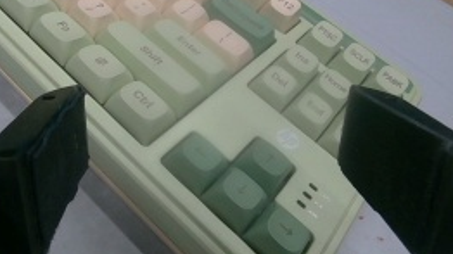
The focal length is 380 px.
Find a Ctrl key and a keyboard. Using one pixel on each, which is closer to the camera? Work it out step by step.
Ctrl key: at (135, 106), depth ≈ 13.8 cm
Keyboard: at (108, 2), depth ≈ 17.4 cm
Depths: 13.8 < 17.4
Closer: Ctrl key
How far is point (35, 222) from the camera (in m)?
0.068
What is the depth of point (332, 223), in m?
0.137
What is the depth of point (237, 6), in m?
0.189
